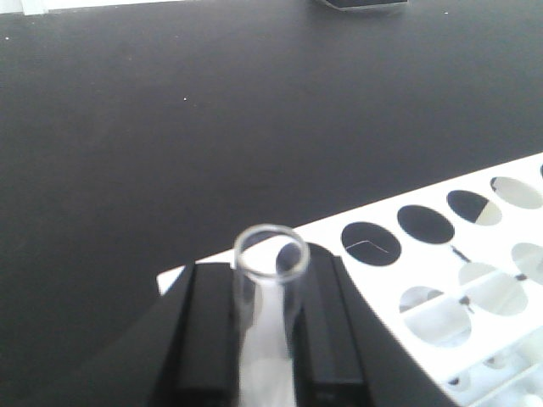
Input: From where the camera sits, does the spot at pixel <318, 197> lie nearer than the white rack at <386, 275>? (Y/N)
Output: N
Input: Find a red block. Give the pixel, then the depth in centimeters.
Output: not in view
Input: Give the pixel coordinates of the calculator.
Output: not in the image
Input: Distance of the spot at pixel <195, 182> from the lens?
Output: approximately 34.0 cm
